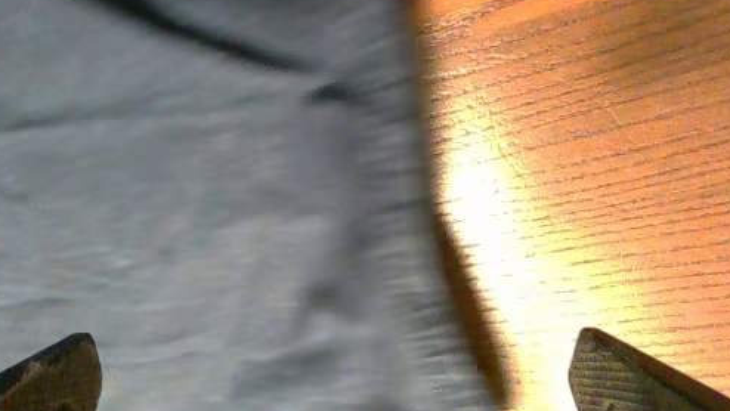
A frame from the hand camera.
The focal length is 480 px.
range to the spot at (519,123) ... 143 millimetres
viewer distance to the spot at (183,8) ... 145 millimetres
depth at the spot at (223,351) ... 221 millimetres
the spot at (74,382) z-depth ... 85 millimetres
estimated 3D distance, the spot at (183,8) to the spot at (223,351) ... 151 millimetres
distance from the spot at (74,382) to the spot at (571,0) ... 142 millimetres
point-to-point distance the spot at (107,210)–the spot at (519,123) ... 163 millimetres
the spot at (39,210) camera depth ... 201 millimetres
